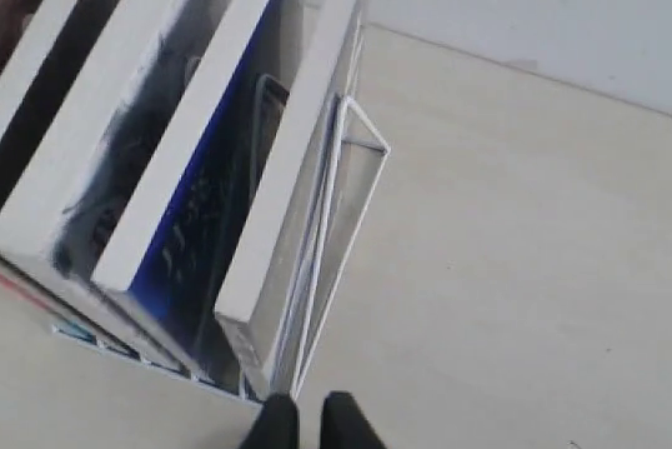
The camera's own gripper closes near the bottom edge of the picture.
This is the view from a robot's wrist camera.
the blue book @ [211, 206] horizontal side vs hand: left
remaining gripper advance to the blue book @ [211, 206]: 124mm
